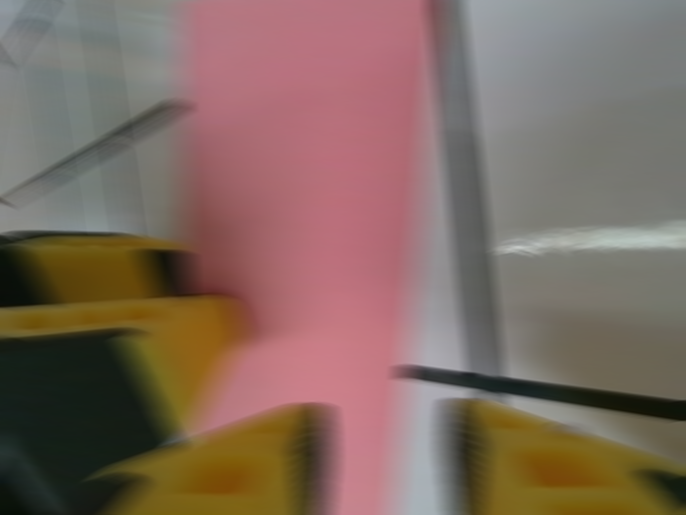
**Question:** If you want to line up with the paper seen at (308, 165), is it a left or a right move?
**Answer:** Left

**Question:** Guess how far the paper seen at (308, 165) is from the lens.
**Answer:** About 13.6 cm

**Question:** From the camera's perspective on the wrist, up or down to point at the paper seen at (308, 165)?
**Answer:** Up

